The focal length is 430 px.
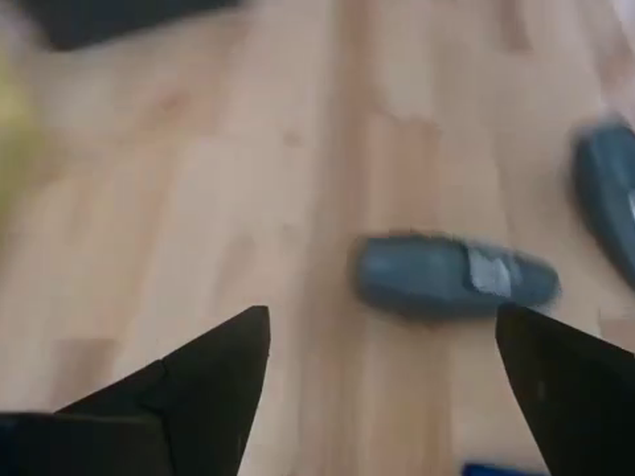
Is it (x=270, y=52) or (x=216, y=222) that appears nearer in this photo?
(x=216, y=222)

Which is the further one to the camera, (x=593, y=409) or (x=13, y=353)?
(x=13, y=353)

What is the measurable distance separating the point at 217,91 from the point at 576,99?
278 mm

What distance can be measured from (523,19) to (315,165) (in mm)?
251

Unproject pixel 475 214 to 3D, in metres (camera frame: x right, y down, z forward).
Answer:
(0.102, -0.015, 0.270)

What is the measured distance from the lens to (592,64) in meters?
0.340

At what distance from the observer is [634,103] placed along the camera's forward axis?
1.037 feet

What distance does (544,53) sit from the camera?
0.348 m

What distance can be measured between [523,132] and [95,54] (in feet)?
1.112

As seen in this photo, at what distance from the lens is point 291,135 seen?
0.307 m

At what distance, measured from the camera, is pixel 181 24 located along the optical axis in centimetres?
37.2

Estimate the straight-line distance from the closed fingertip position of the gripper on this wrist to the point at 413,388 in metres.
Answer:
0.127

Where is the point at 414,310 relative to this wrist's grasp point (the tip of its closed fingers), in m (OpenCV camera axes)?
(0.031, 0.017, 0.107)

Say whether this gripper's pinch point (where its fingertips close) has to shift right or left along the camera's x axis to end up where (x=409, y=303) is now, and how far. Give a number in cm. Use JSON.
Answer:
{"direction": "right", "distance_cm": 2.8}

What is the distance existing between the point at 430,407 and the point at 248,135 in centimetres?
21.4

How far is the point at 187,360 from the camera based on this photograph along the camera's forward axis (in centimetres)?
7.5

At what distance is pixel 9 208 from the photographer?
0.883ft

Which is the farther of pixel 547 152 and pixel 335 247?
pixel 547 152

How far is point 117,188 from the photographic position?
0.945ft

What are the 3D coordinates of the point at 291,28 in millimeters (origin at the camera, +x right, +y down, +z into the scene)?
(-21, -180, 370)

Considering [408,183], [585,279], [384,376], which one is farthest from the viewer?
[408,183]

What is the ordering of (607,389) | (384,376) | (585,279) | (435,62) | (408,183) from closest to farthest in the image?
(607,389) → (384,376) → (585,279) → (408,183) → (435,62)

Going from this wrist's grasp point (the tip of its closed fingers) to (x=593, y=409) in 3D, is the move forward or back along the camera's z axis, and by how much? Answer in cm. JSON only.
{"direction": "back", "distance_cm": 4.0}

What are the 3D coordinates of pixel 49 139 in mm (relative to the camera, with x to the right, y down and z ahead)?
(-181, -67, 303)

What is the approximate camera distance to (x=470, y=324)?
23.2cm

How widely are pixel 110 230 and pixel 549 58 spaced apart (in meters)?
0.360

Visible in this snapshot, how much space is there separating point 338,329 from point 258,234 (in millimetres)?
77
